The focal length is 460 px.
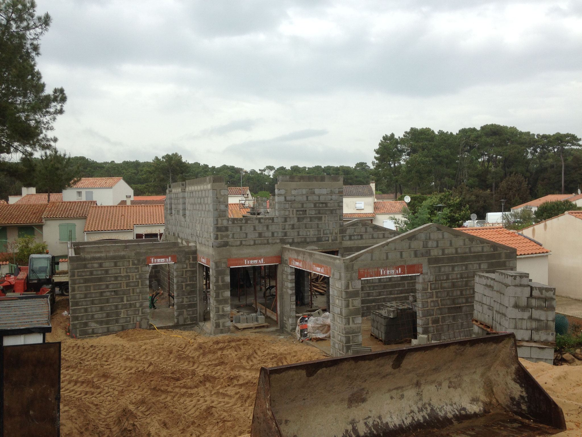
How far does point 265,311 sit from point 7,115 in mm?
15506

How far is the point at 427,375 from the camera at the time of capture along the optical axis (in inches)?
266

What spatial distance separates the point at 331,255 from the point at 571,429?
299 inches

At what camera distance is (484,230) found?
68.7ft

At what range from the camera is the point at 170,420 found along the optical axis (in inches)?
383

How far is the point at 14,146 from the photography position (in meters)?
23.5

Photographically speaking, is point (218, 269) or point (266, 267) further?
point (266, 267)

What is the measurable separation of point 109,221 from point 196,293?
2070cm

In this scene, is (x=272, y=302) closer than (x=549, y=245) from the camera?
Yes

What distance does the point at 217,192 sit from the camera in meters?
16.0

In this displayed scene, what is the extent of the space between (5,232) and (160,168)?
36.0m

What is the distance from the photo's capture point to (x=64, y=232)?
115ft

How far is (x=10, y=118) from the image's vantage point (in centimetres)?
2172

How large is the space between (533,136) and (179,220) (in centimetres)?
6831

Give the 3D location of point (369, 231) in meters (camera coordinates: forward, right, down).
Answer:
(18.28, 3.14, 0.51)

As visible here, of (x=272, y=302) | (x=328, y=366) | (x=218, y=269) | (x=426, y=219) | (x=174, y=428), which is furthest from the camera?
(x=426, y=219)

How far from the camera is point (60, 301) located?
2250 cm

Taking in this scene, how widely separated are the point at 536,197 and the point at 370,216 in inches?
1200

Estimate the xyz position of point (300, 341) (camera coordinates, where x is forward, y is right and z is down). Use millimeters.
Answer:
(15414, 330, 4148)

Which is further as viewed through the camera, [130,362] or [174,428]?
[130,362]

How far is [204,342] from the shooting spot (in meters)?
15.2

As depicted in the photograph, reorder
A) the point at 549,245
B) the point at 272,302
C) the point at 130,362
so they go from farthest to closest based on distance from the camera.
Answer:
1. the point at 549,245
2. the point at 272,302
3. the point at 130,362

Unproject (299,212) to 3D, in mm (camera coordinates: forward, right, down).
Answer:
(16688, 295, -202)
